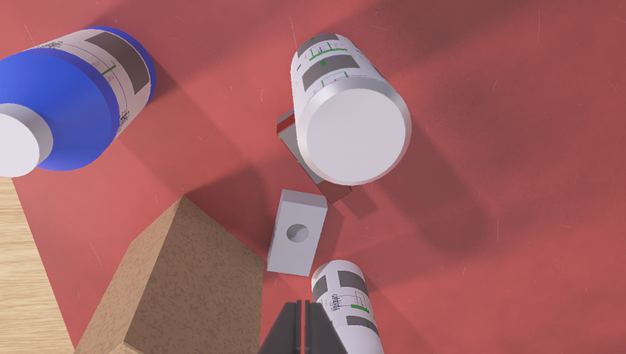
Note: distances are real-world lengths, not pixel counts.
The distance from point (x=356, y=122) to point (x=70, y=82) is 0.14 m.
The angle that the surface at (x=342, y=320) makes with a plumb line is 0°.
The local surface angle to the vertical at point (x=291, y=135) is 90°.
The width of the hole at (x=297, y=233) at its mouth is 0.02 m.
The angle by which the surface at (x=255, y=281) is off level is 90°.
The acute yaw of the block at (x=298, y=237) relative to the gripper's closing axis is 78°.
